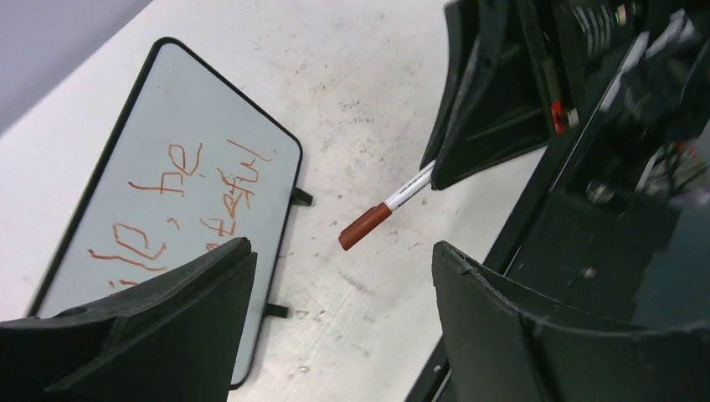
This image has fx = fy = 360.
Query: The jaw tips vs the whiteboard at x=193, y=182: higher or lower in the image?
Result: Lower
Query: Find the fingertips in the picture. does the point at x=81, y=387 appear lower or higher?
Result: Lower
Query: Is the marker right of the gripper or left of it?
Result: Right
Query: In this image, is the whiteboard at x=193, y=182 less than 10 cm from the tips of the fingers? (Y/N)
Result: N
